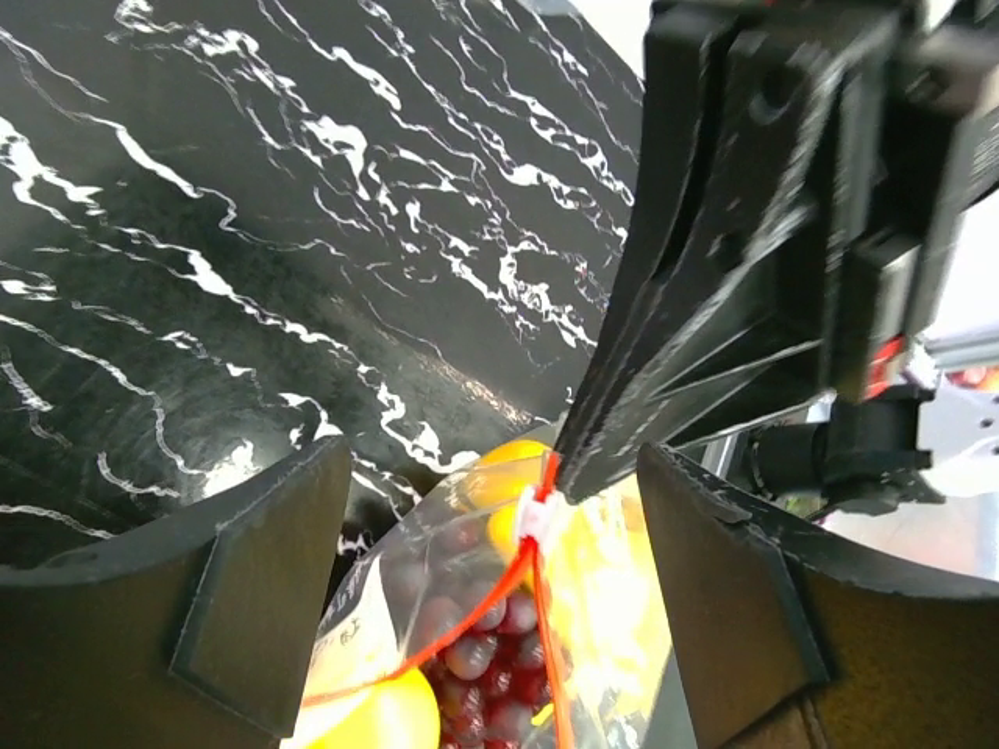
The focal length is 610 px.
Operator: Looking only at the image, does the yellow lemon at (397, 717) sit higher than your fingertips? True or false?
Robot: False.
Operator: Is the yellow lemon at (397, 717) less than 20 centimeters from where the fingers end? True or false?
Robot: True.
